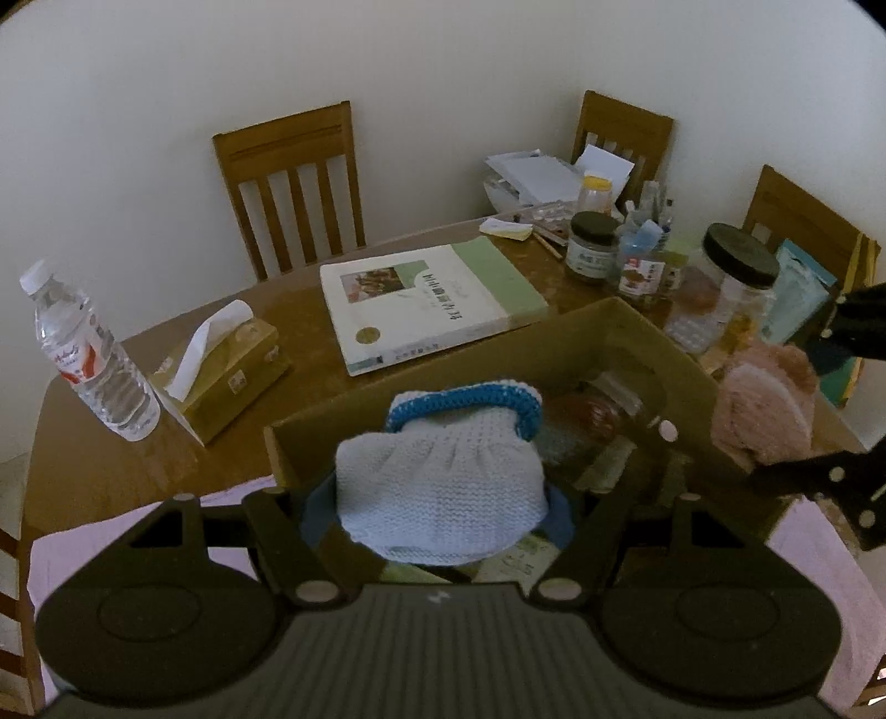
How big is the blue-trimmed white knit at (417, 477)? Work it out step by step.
Actual span ≈ 6.3 cm
Edges: (337, 483), (541, 469)
Span in pixels = √((541 − 337)² + (483 − 469)²) = 204 px
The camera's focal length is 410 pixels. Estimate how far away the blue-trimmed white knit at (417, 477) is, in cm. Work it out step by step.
Distance from the camera = focal length × actual span ÷ span in pixels = 410 × 6.3 ÷ 204 = 12.7 cm
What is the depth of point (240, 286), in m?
1.158
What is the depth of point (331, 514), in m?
0.118
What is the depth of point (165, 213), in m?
0.907
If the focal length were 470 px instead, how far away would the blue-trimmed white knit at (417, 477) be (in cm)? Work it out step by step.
Distance from the camera = focal length × actual span ÷ span in pixels = 470 × 6.3 ÷ 204 = 14.5 cm
